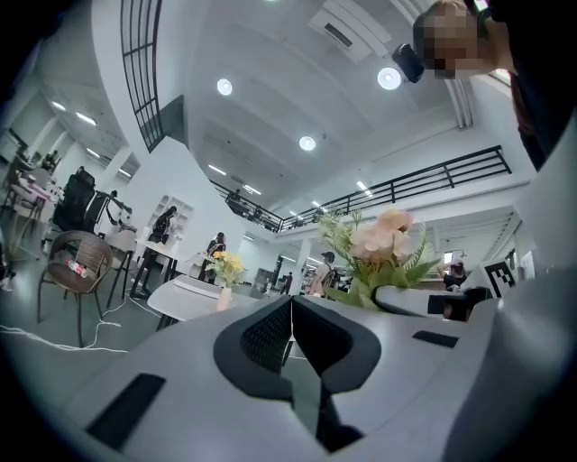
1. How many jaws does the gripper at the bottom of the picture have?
Two jaws
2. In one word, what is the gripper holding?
Nothing
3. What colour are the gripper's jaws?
The gripper's jaws are black.
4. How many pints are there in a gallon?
Eight pints
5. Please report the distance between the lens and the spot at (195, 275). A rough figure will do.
3.2m
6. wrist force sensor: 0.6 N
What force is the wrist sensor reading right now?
0.6 N
